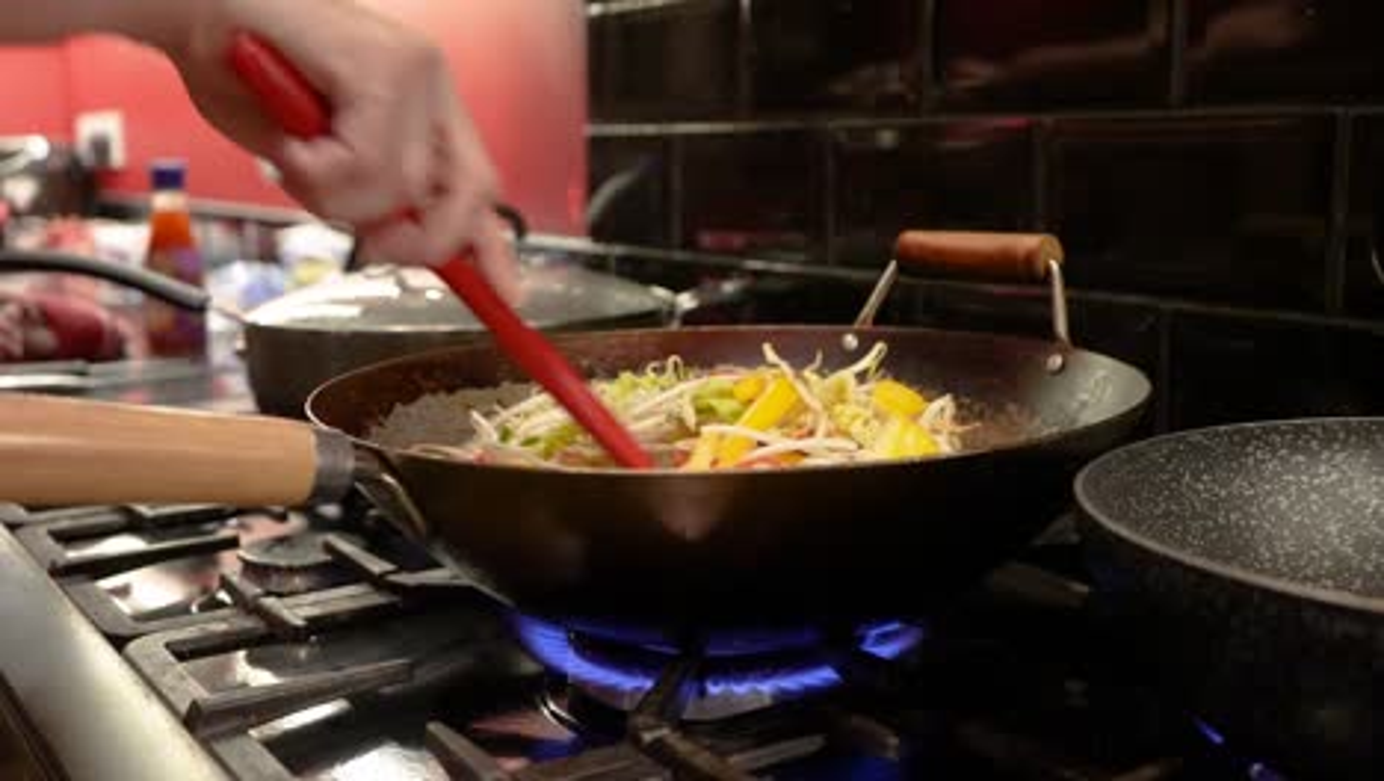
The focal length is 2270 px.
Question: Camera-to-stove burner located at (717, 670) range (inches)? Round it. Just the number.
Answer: 36

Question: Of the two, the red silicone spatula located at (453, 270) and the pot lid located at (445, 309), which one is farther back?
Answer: pot lid

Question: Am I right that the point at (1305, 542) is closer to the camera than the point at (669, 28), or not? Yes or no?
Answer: Yes

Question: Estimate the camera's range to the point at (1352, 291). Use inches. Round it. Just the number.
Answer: 39

